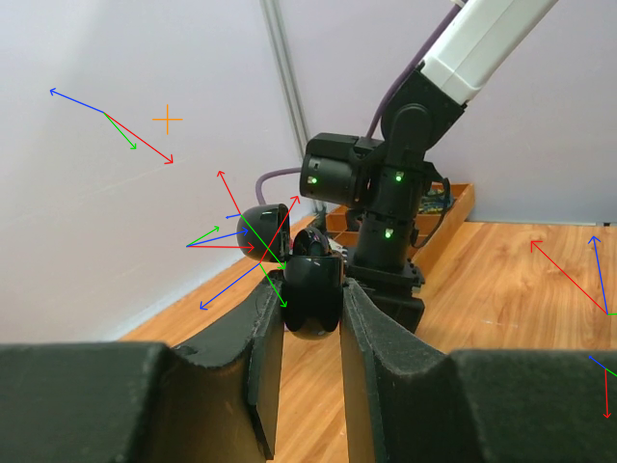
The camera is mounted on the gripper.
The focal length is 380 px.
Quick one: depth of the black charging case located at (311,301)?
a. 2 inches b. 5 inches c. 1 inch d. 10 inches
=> b
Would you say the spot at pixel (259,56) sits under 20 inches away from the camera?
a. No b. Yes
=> a
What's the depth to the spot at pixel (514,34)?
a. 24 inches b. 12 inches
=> b
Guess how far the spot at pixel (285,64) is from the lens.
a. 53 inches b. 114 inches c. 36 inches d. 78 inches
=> c
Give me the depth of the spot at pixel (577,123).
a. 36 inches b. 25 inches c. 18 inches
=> b
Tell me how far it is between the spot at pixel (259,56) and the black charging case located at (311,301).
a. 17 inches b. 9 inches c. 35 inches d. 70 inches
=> c
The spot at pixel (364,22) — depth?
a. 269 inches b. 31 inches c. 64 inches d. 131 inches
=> b
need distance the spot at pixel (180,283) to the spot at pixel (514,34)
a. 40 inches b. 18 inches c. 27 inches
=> c
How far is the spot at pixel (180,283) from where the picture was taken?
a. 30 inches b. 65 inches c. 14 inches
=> a
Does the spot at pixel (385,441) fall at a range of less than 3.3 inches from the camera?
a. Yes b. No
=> a
